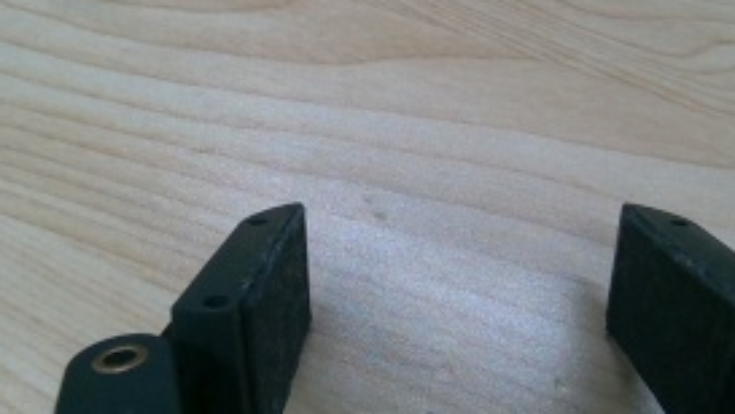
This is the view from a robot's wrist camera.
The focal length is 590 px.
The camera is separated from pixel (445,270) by 11.4 cm.
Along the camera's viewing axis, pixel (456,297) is 11.1 cm out.
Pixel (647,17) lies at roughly 14.5 cm from the camera.
